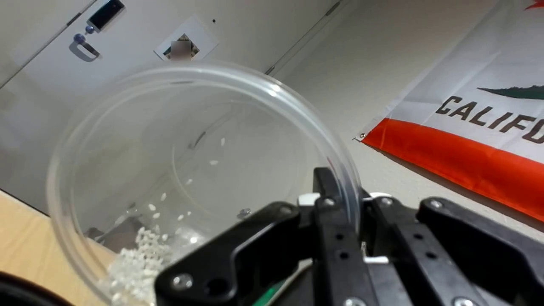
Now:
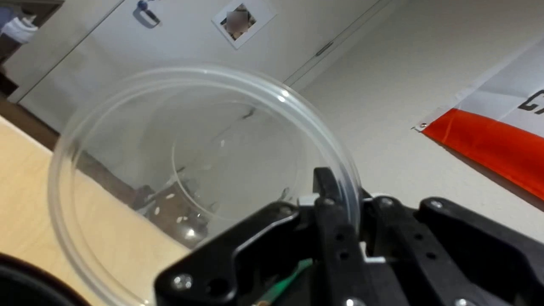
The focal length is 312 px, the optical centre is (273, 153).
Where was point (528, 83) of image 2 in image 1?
[441, 91]
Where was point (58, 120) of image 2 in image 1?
out of view
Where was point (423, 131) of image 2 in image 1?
[363, 141]
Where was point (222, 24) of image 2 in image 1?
[165, 54]
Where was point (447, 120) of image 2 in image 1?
[382, 129]
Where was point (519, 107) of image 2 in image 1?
[436, 112]
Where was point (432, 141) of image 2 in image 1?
[371, 148]
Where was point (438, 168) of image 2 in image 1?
[379, 171]
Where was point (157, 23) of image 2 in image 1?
[96, 56]
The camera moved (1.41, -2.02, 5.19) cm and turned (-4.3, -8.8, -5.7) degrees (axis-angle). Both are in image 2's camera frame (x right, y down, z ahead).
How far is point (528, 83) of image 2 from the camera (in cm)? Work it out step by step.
Match in image 1: (441, 91)
Lens distortion: small
Without the rotation = (441, 91) rotated by (4.3, 8.8, 5.7) degrees = (520, 80)
Disparity in x = 520 - 528 = -8 px, too small to triangulate
Depth by eye ~ 111.0 cm
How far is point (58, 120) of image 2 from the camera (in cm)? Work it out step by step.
Match in image 1: out of view, so can't triangulate
Depth by eye ~ 212.1 cm
